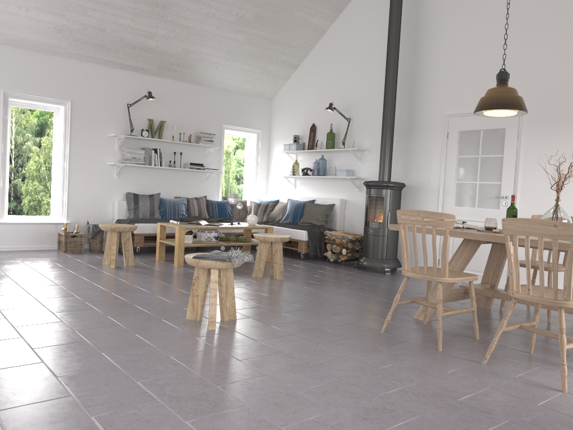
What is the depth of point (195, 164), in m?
8.03
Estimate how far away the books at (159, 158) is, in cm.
762.0
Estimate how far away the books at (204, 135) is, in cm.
813.7
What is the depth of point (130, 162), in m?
7.40
